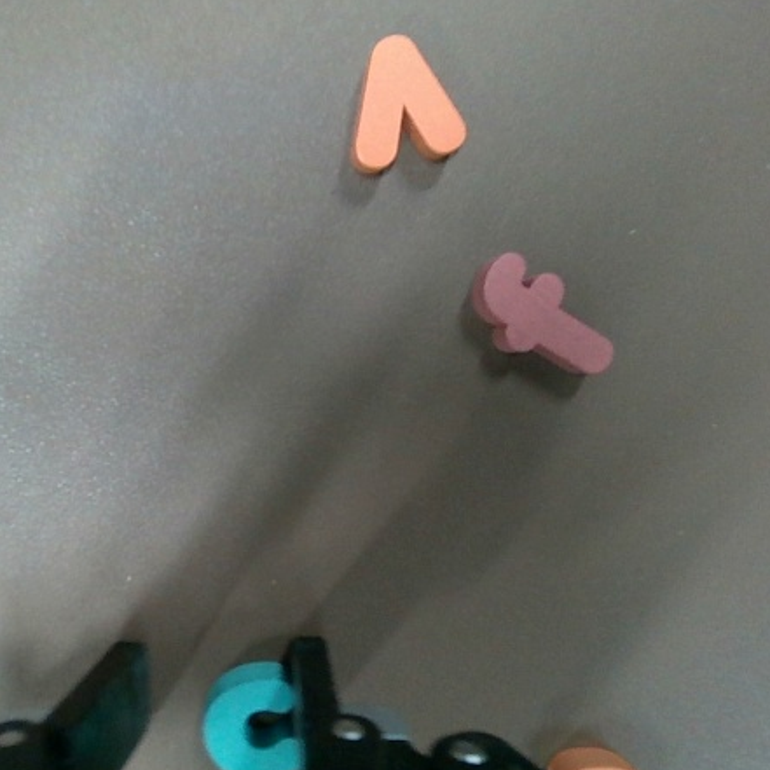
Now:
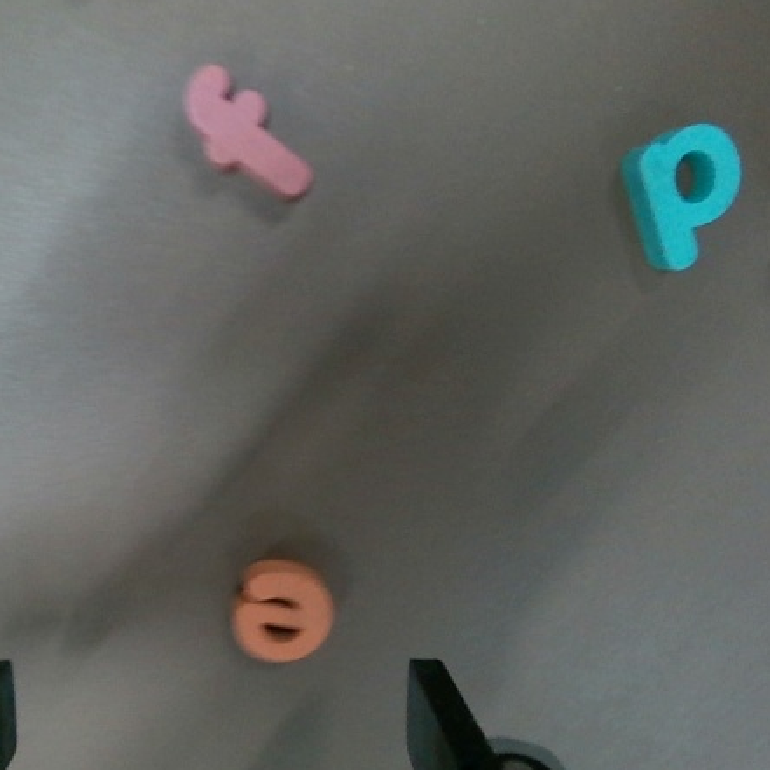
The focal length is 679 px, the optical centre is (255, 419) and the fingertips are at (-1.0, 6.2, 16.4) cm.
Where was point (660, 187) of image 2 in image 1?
out of view
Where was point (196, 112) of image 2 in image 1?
[493, 302]
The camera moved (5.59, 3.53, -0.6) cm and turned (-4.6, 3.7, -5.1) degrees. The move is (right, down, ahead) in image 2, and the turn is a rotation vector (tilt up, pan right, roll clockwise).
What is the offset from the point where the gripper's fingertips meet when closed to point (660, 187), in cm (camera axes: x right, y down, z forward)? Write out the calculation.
In image 1: out of view, so can't triangulate
Depth by eye ≈ 16.1 cm
Right of the camera = (x − centre x) × depth ÷ focal length = (660 − 255) × 16.1 ÷ 679 = 9.6 cm
Down from the camera = (y − centre y) × depth ÷ focal length = (187 − 419) × 16.1 ÷ 679 = -5.5 cm
Offset = (right, down, depth) − fingertips = (9.6, -5.5, 16.1) − (-1.0, 6.2, 16.4) = (10.6, -11.7, -0.3) cm
Between the fingers? no
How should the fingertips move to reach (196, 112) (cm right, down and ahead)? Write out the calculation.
In image 1: (493, 302)
Lens distortion: small
Corrected for the turn = (493, 302) rotated by (4.6, -3.7, 5.1) degrees = (460, 268)
Parallax in x = 460 − 196 = 264 px
Pixels from centre = 460 − 255 = 205 px
Depth = (focal length × move right − pixels from centre × move ahead) ÷ parallax = (679 × 5.59 − 205 × (-0.6)) ÷ 264 = (3795.61 − (-123)) ÷ 264 = 3918.61 ÷ 264 = 14.8 cm
Right of the camera = (x − centre x) × depth ÷ focal length = (196 − 255) × 14.8 ÷ 679 = -1.3 cm
Down from the camera = (y − centre y) × depth ÷ focal length = (112 − 419) × 14.8 ÷ 679 = -6.7 cm
Offset = (right, down, depth) − fingertips = (-1.3, -6.7, 14.8) − (-1.0, 6.2, 16.4) = (-0.3, -12.9, -1.6) cm
Between the fingers? no
